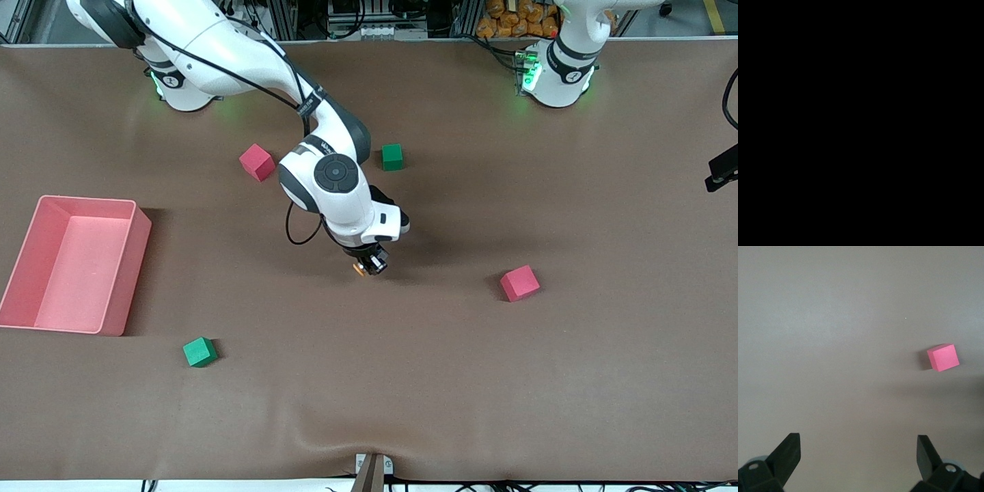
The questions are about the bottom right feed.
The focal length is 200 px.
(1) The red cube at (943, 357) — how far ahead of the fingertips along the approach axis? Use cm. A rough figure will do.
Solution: approx. 38 centimetres
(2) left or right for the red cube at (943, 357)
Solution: right
